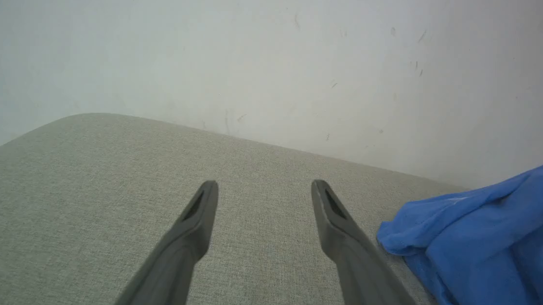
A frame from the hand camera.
* **the surface at (71,225) / the surface at (230,194) distance:** 16.1 cm
* **the surface at (109,141) / the surface at (186,261) distance:** 38.0 cm
* **the surface at (443,73) / the surface at (140,14) distance:** 67.6 cm
